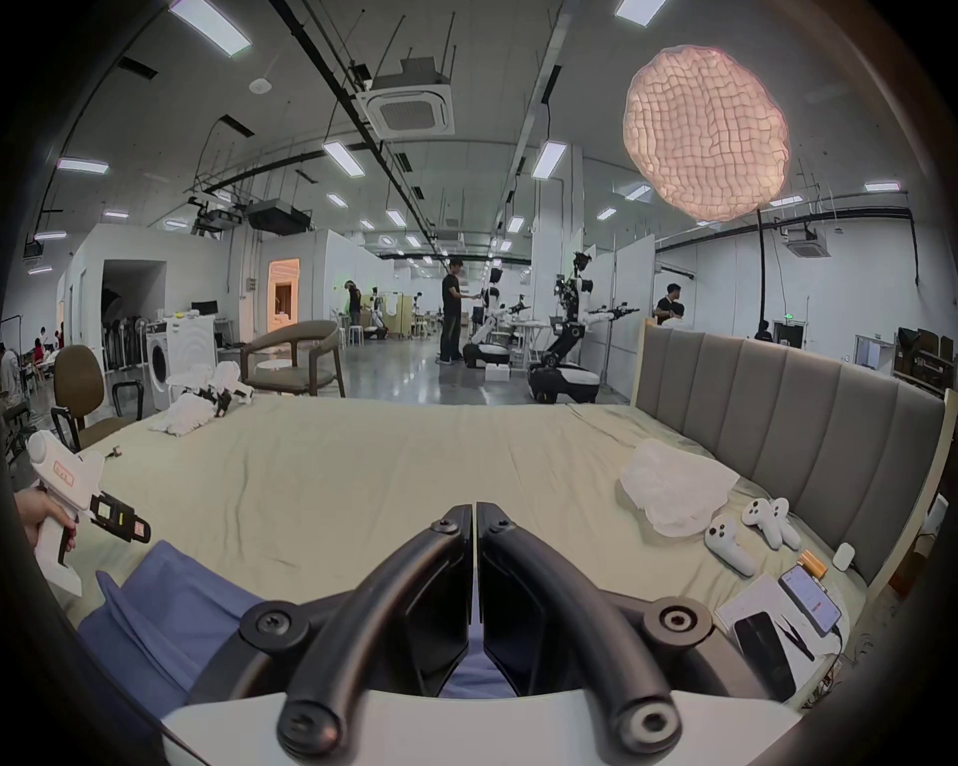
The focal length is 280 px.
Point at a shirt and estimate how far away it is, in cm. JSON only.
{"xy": [450, 304], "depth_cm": 425.4}
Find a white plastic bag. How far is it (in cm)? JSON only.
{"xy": [680, 487], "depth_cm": 42.4}
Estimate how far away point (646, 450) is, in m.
0.527
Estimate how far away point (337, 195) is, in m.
5.803
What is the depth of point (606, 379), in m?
3.440
